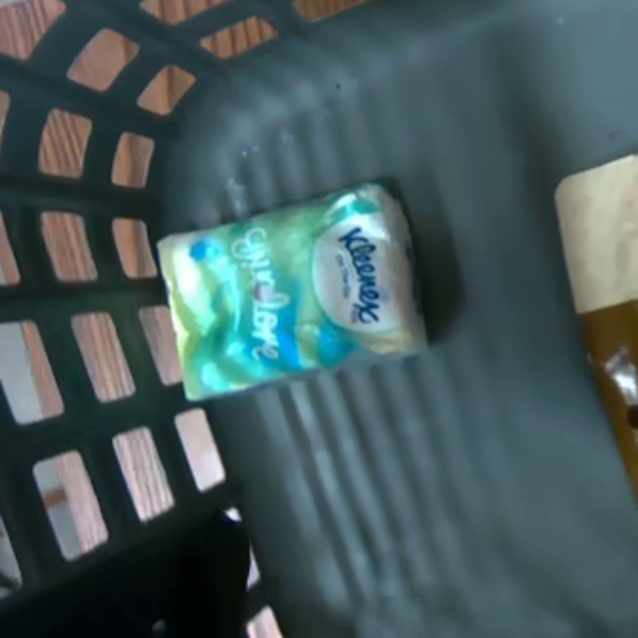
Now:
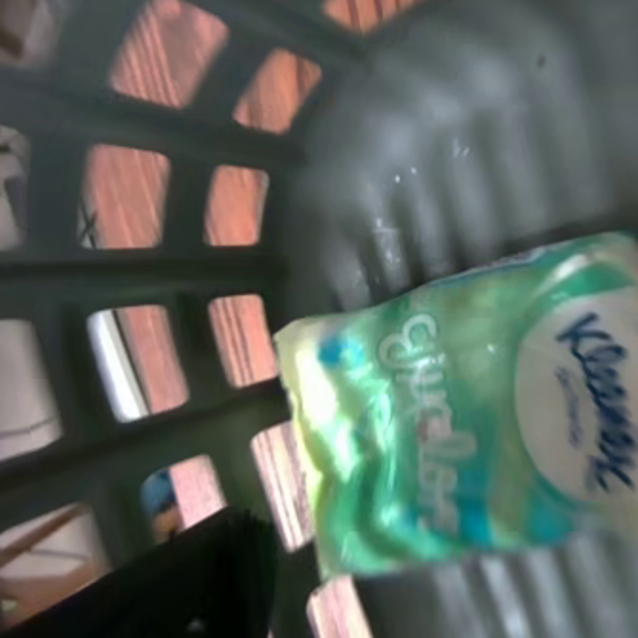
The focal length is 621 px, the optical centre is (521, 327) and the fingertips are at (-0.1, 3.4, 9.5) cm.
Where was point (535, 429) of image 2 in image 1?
[324, 289]
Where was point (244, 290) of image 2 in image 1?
[132, 216]
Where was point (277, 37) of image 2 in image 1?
[169, 56]
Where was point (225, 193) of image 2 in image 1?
[125, 150]
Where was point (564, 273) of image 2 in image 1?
[341, 203]
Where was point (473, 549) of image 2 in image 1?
[287, 370]
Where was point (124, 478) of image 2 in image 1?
[58, 316]
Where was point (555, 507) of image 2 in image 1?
[335, 336]
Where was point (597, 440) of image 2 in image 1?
[358, 295]
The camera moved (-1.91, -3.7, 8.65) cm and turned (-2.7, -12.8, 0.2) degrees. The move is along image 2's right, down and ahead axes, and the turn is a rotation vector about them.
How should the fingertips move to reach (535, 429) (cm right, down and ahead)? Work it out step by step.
Same point in image 1: (324, 289)
Lens distortion: small
Corrected for the turn = (324, 289) rotated by (2.7, 12.8, -0.2) degrees = (468, 262)
Parallax in y = 262 - 429 = -167 px
Pixels from centre = 262 - 327 = -65 px
Depth = (focal length · move down - pixels from centre · move ahead) / parallax = (621 · (-3.7) - (-65) · 8.65) / (-167) = (-2297.7 - (-562.25)) / (-167) = -1735.45 / (-167) = 10.4 cm
Right of the camera = (x - centre x) · depth / focal length = (535 - 521) · 10.4 / 621 = 0.2 cm
Down from the camera = (y - centre y) · depth / focal length = (429 - 327) · 10.4 / 621 = 1.7 cm
Offset = (right, down, depth) - fingertips = (0.2, 1.7, 10.4) - (-0.1, 3.4, 9.5) = (0.3, -1.7, 0.9) cm
Would closing now pinch that exact spot? no
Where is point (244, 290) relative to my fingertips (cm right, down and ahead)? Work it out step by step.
Same point in image 1: (132, 216)
Lens distortion: small
Corrected for the turn = (132, 216) rotated by (2.7, 12.8, -0.2) degrees = (301, 200)
Parallax in y = 200 - 290 = -90 px
Pixels from centre = 200 - 327 = -127 px
Depth = (focal length · move down - pixels from centre · move ahead) / parallax = (621 · (-3.7) - (-127) · 8.65) / (-90) = (-2297.7 - (-1098.55)) / (-90) = -1199.15 / (-90) = 13.3 cm
Right of the camera = (x - centre x) · depth / focal length = (244 - 521) · 13.3 / 621 = -5.9 cm
Down from the camera = (y - centre y) · depth / focal length = (290 - 327) · 13.3 / 621 = -0.8 cm
Offset = (right, down, depth) - fingertips = (-5.9, -0.8, 13.3) - (-0.1, 3.4, 9.5) = (-5.8, -4.2, 3.8) cm
Would closing now pinch that exact spot? no
